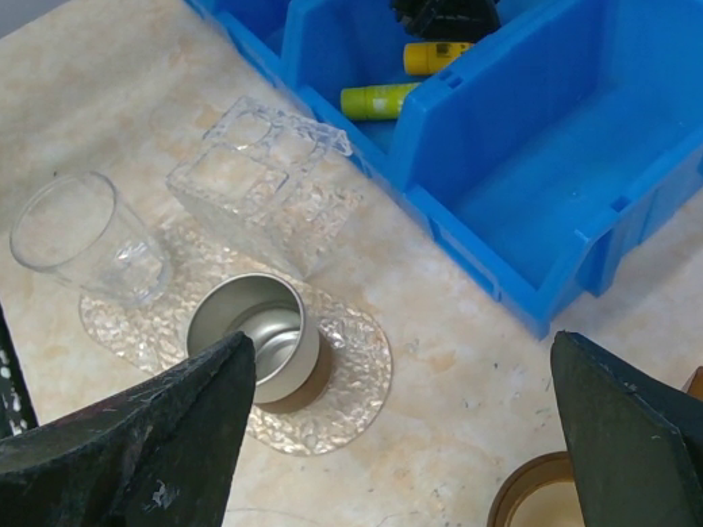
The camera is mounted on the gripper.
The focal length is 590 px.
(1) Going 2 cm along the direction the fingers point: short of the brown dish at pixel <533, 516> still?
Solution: no
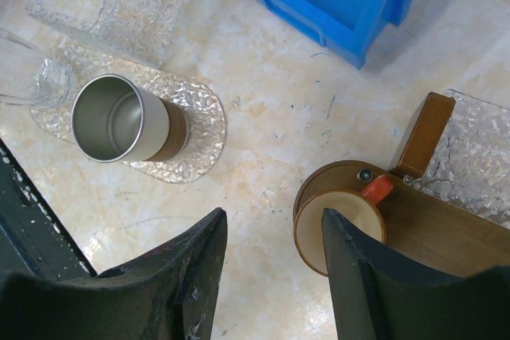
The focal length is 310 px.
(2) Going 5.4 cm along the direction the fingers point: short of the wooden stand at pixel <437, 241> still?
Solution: no
